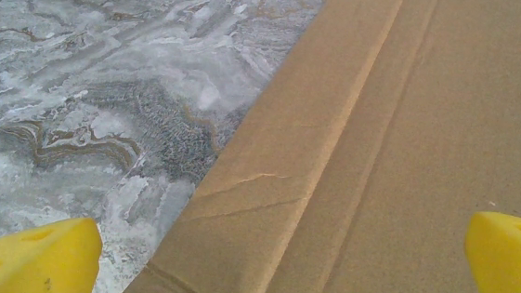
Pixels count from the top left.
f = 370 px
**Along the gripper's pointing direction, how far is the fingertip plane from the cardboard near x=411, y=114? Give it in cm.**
I'd say 9.4 centimetres.

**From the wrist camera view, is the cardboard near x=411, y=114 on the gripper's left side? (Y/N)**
N

